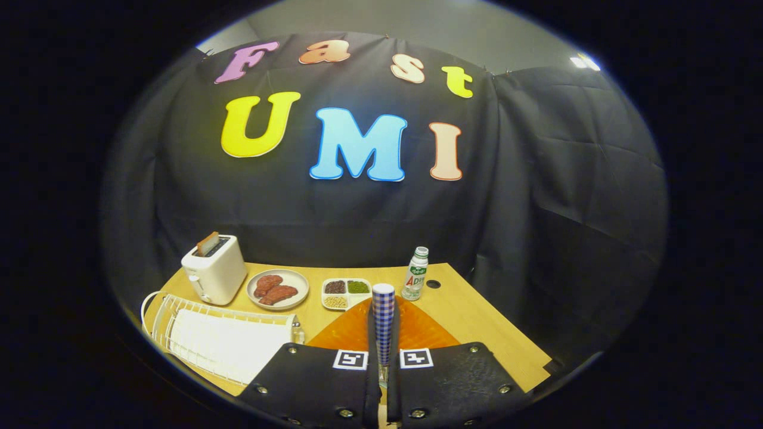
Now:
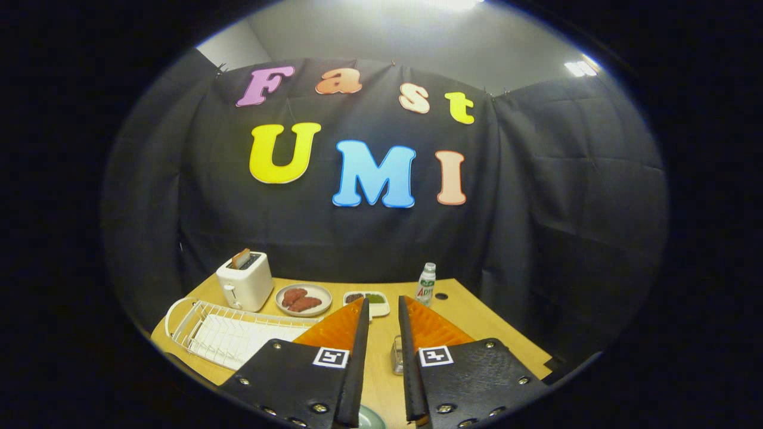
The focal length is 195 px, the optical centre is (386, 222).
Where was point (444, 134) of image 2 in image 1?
[440, 106]
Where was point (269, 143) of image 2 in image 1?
[243, 115]
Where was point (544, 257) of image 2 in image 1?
[545, 244]
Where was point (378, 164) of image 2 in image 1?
[363, 133]
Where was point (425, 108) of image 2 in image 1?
[420, 79]
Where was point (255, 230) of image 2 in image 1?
[226, 210]
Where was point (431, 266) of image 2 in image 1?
[423, 250]
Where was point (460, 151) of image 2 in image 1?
[457, 124]
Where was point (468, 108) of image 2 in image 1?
[467, 83]
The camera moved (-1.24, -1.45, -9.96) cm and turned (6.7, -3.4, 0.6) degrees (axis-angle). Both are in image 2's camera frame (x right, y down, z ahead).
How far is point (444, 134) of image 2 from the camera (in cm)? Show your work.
Same point in image 1: (440, 106)
Lens distortion: too large to triangulate
Depth ≈ 84.4 cm
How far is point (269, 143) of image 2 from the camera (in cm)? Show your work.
Same point in image 1: (243, 115)
Lens distortion: too large to triangulate
Depth ≈ 64.4 cm
